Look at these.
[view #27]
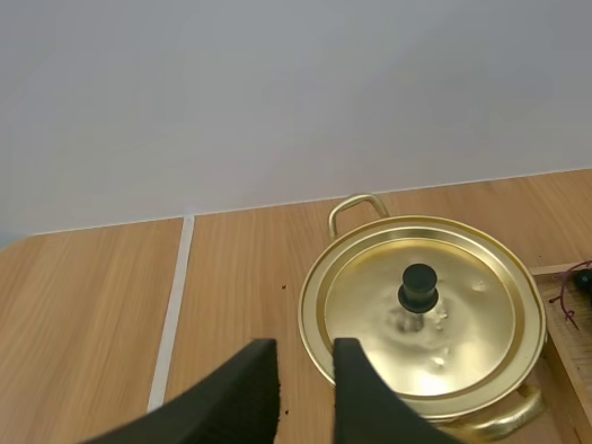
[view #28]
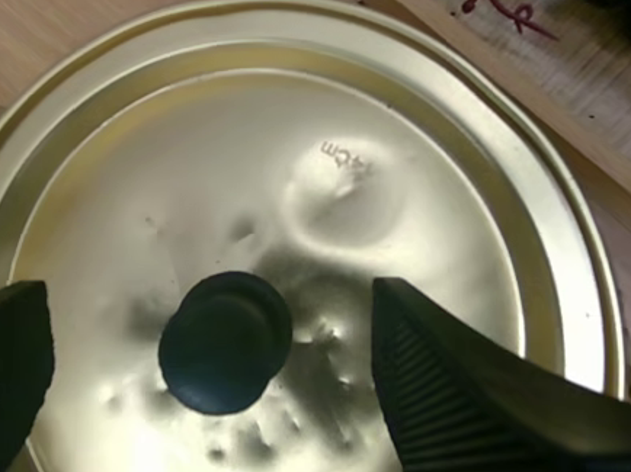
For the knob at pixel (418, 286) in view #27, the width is 26 mm.
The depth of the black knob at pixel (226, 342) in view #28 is 111 mm.
